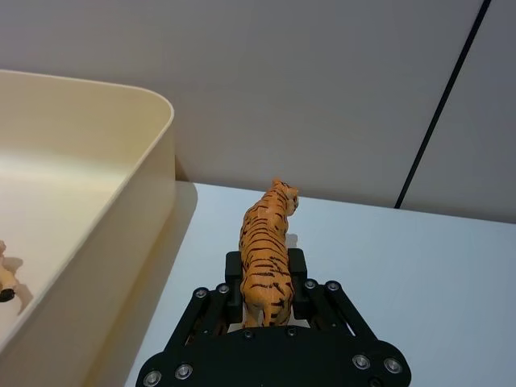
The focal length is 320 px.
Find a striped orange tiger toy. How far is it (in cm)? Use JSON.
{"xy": [266, 241], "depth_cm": 16.3}
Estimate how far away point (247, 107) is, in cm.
25.3
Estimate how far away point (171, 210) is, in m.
0.241
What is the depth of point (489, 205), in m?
0.281
